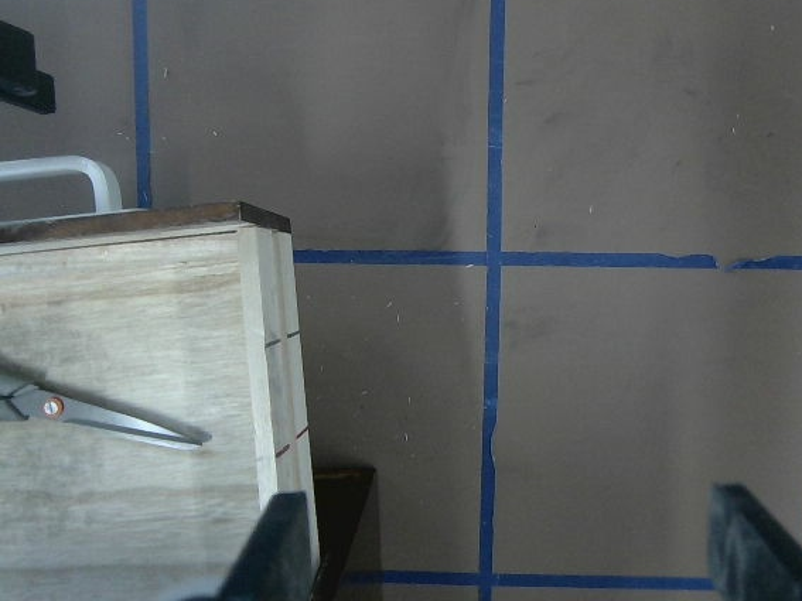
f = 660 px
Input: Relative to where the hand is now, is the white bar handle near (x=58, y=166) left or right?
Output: left
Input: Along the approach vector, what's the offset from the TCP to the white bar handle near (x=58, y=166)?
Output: 17.5cm
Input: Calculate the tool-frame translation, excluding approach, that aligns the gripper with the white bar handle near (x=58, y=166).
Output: 21.2cm left, then 8.9cm up
